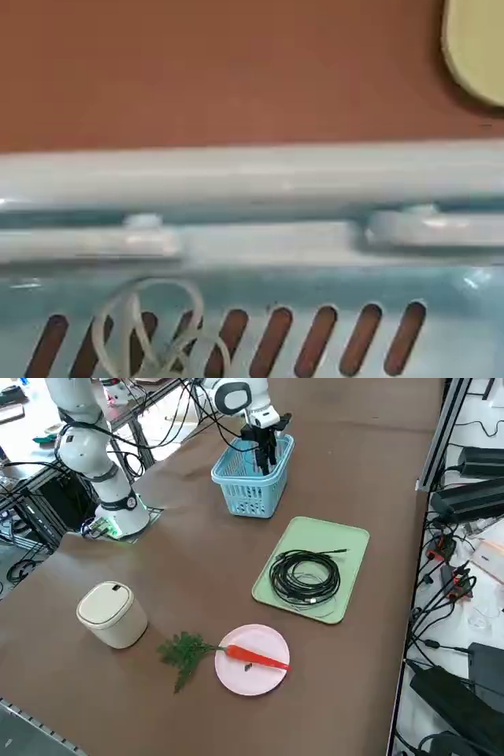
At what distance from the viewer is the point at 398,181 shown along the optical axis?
0.274 ft

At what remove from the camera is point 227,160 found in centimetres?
8.1

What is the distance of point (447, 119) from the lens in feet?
0.894

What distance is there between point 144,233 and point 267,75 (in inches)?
7.57

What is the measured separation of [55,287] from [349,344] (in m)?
0.147

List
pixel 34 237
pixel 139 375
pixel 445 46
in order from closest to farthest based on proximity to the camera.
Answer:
pixel 34 237
pixel 139 375
pixel 445 46

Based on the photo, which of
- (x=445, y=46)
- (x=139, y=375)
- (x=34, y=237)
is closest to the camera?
(x=34, y=237)

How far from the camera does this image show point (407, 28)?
0.274 meters

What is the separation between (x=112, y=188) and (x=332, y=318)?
204 millimetres

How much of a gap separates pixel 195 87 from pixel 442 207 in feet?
0.615

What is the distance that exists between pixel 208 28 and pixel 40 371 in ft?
0.608

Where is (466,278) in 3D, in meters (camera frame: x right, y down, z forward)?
(0.100, 0.043, 0.260)

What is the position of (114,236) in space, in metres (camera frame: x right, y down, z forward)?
(-0.022, 0.007, 0.081)

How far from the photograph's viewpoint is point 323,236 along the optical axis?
0.311ft

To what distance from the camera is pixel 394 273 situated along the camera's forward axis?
0.870ft

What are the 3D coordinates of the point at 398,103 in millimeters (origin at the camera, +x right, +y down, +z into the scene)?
(69, -41, 270)

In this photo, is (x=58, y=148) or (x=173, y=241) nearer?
(x=173, y=241)

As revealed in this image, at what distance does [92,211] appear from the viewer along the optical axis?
8.0cm

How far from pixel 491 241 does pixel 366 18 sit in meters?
0.205

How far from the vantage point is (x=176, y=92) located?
0.257 meters

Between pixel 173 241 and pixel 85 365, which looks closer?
pixel 173 241

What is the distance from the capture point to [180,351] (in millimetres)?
244

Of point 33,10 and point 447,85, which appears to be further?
point 447,85
